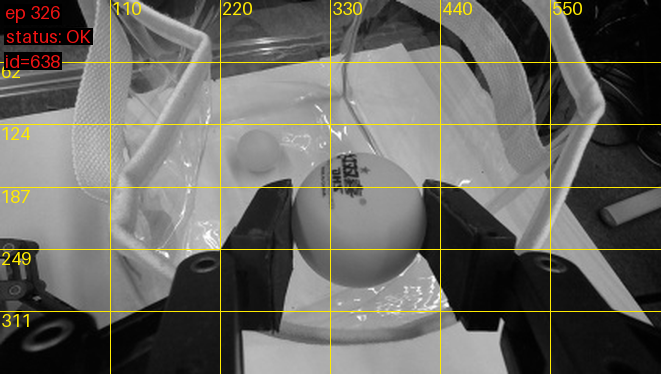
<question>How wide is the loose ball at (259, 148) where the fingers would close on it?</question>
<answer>1.6 in</answer>
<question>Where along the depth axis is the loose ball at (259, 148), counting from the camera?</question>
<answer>12.2 in</answer>
